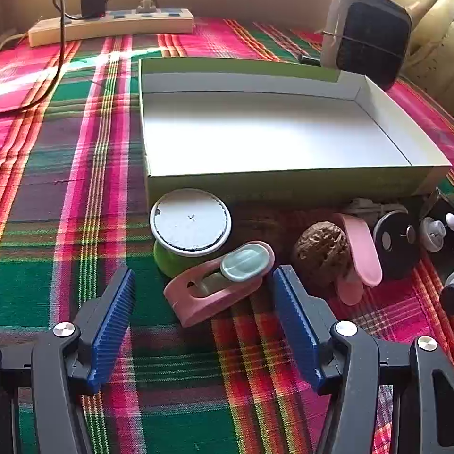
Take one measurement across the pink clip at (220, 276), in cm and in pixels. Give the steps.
Actual span ~ 2.1 cm
Edges: (211, 259), (234, 303)
Apparent span = sqrt((234 - 211)**2 + (303 - 259)**2) = 50 px
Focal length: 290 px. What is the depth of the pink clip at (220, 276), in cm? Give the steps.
Distance from the camera = focal length * actual span / apparent span = 290 * 2.1 / 50 = 12.2 cm
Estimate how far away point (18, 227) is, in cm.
14.3
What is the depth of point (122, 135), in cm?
20.5
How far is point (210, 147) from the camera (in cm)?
20.1
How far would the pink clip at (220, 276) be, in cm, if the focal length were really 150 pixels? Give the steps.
Distance from the camera = focal length * actual span / apparent span = 150 * 2.1 / 50 = 6.3 cm
